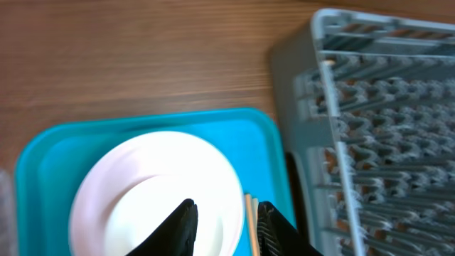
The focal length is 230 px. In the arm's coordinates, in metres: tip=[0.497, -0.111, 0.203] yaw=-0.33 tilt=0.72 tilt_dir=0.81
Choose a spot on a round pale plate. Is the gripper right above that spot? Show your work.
Round pale plate: at (173, 155)
Going straight down, the gripper lands at: (174, 186)
Offset right in the picture ≈ -0.001 m
Offset up in the picture ≈ 0.034 m
Picture right, in the arm's axes = (cos(yaw), sin(yaw)) = (cos(-0.33), sin(-0.33)) = (0.946, -0.324)
Picture up, in the arm's axes = (-sin(yaw), cos(yaw)) = (0.324, 0.946)
Move = offset right × picture right + offset up × picture up = -0.001 × (0.946, -0.324) + 0.034 × (0.324, 0.946) = (0.010, 0.032) m
New position = tip + move = (0.497, -0.111) + (0.010, 0.032) = (0.507, -0.079) m
Length of the move = √(0.010² + 0.032²) = 0.034 m
Lined up (within 0.02 m)? 0.034 ≥ 0.02, so no
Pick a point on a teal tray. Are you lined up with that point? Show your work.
Teal tray: at (62, 153)
Going straight down, the gripper lands at: (174, 186)
Offset right in the picture ≈ -0.118 m
Offset up in the picture ≈ 0.035 m
Picture right, in the arm's axes = (cos(yaw), sin(yaw)) = (cos(-0.33), sin(-0.33)) = (0.946, -0.324)
Picture up, in the arm's axes = (-sin(yaw), cos(yaw)) = (0.324, 0.946)
Move = offset right × picture right + offset up × picture up = -0.118 × (0.946, -0.324) + 0.035 × (0.324, 0.946) = (-0.100, 0.071) m
New position = tip + move = (0.497, -0.111) + (-0.100, 0.071) = (0.397, -0.040) m
Length of the move = √((-0.100)² + 0.071²) = 0.123 m
Lined up (within 0.02 m)? 0.123 ≥ 0.02, so no
